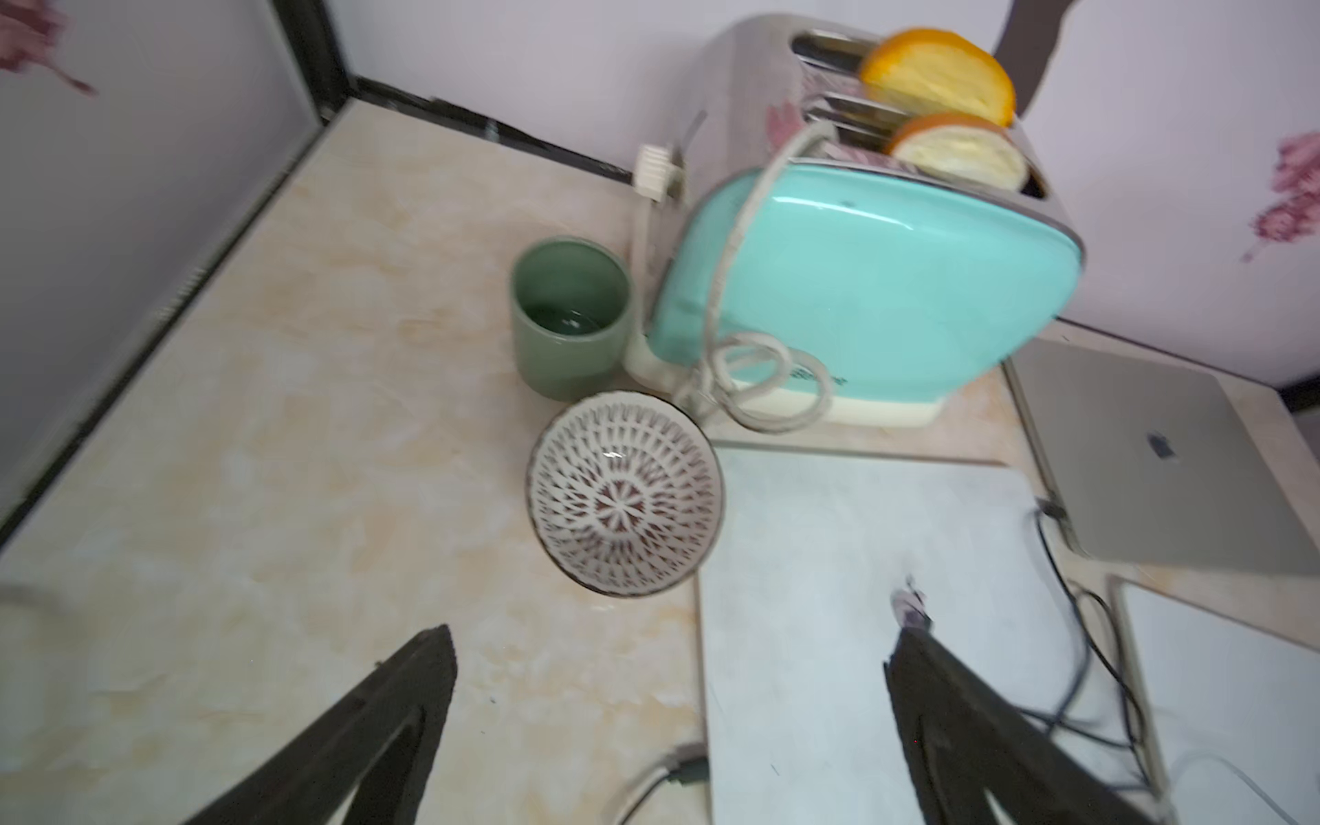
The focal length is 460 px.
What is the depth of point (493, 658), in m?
0.262
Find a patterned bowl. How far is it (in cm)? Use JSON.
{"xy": [624, 492], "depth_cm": 30.0}
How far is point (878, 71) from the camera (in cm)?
26.8
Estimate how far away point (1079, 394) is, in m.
0.455
